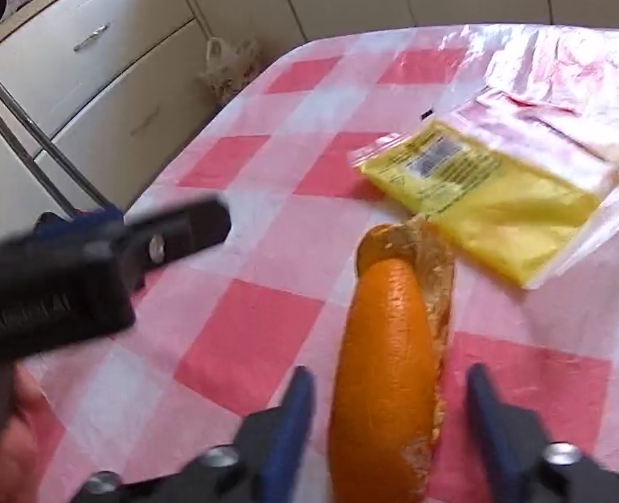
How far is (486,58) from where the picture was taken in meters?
0.242

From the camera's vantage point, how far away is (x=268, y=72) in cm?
37.7

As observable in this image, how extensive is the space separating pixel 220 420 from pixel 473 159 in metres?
0.158

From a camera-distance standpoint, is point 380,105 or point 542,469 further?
point 380,105

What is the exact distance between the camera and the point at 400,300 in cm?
12.0

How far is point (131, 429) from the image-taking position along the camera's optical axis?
0.163 meters

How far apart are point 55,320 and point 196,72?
55.52 inches

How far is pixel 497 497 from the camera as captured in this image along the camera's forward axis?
0.068 meters

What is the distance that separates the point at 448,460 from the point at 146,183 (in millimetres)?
1291

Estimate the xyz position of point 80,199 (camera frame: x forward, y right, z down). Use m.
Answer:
(1.035, -0.652, -0.152)

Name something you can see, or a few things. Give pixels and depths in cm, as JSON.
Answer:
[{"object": "flat yellow wrapper", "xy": [491, 193], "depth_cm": 16.2}, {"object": "orange peel", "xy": [386, 385], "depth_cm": 10.3}]

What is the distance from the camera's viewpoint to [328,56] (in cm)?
34.3

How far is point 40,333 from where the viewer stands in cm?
7.8

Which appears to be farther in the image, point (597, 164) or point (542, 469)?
point (597, 164)

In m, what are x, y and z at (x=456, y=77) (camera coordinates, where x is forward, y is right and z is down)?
(0.238, 0.090, -0.114)

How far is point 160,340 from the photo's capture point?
19.2 centimetres

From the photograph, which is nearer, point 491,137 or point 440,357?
point 440,357

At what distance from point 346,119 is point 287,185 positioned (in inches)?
2.48
